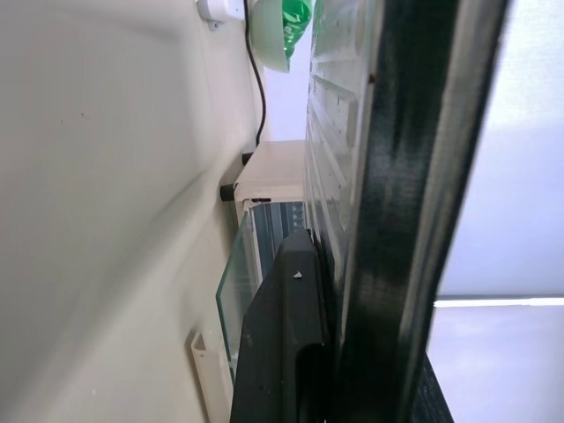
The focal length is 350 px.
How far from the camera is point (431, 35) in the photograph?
4.0 cm

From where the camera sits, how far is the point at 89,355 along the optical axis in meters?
0.151

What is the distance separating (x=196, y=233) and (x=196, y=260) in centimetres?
2.2

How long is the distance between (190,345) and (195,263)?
0.211ft

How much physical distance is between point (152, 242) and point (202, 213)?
102mm

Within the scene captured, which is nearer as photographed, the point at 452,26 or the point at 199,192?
the point at 452,26

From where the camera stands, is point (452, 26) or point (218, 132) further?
point (218, 132)

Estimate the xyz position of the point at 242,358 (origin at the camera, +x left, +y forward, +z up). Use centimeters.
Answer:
(0.7, 6.1, -2.6)

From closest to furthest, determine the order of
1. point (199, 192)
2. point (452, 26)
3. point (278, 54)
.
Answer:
point (452, 26) → point (199, 192) → point (278, 54)

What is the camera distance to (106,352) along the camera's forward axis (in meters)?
0.162

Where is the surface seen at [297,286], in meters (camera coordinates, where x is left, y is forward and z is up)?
(-0.003, 0.069, -0.015)

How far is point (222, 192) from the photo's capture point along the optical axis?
1.193ft

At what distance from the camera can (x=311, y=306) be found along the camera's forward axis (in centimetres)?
6.5

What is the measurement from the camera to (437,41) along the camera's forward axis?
4.0cm

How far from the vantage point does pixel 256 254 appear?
15.24 inches

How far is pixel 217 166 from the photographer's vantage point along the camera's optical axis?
37.2 centimetres

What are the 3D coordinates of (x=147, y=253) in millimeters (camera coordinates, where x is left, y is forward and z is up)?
(80, 205, -24)

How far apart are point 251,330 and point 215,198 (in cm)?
30.4

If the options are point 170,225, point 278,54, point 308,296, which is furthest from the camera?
point 278,54

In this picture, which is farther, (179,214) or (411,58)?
(179,214)

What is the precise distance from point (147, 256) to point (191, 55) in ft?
0.612

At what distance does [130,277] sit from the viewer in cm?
18.5
